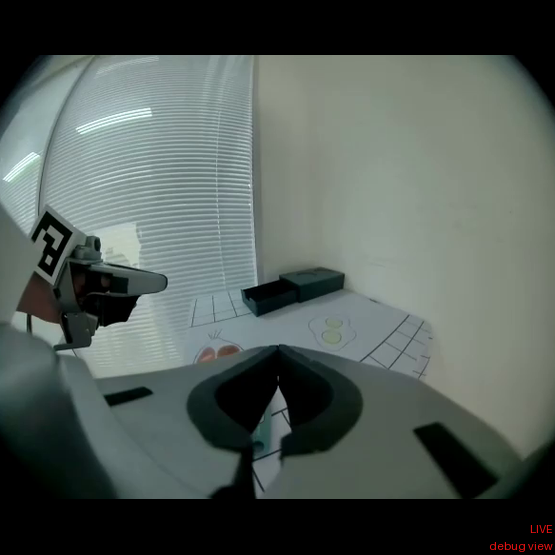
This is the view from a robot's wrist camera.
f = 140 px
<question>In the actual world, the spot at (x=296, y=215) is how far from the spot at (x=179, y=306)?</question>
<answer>It's about 68.4 centimetres.</answer>
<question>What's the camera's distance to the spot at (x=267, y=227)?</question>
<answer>Around 62.0 centimetres.</answer>
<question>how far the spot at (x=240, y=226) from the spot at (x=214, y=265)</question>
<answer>approx 20.0 centimetres</answer>
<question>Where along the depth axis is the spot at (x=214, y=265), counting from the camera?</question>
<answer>Looks like 59.4 centimetres.</answer>
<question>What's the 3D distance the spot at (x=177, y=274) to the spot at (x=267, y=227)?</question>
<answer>Estimated: 43.2 centimetres.</answer>
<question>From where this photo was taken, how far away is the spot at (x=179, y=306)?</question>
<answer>55.6 centimetres or so.</answer>
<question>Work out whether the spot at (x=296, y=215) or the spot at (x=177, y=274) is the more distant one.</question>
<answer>The spot at (x=296, y=215) is further.</answer>
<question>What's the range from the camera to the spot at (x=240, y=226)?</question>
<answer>I'd estimate 60.4 centimetres.</answer>
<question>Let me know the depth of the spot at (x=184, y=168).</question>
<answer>Its depth is about 43.6 centimetres.</answer>
